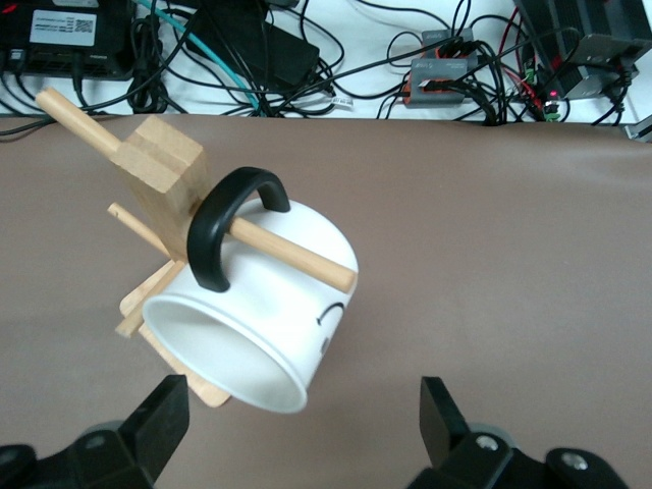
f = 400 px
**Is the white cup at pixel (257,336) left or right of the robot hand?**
The white cup at pixel (257,336)? left.

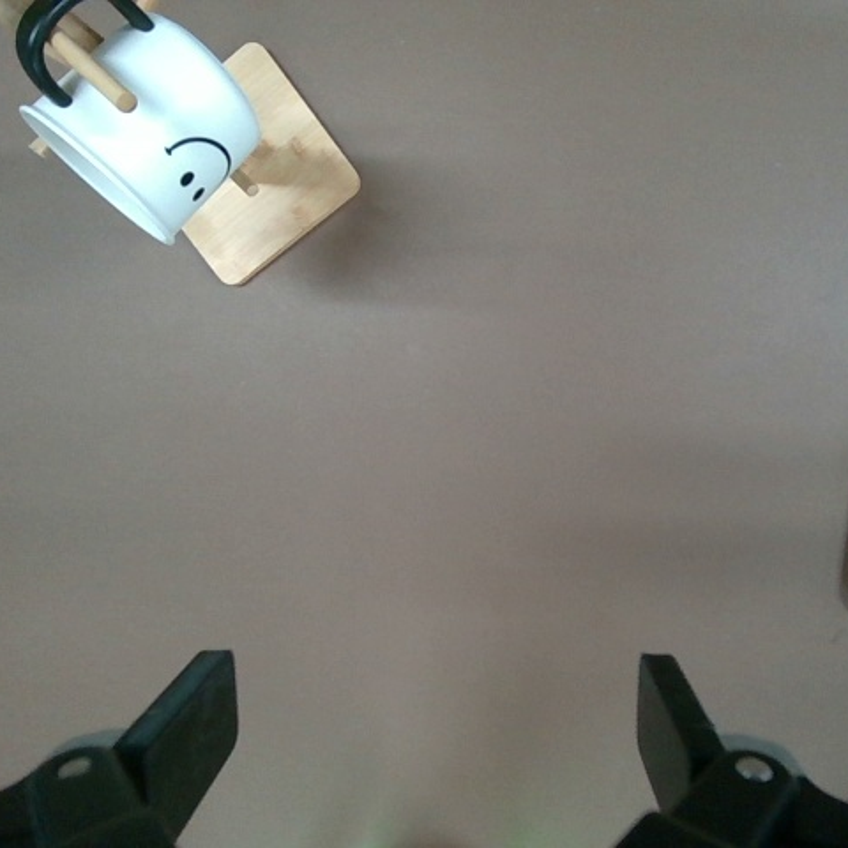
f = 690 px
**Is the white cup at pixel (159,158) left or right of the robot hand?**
The white cup at pixel (159,158)? left.

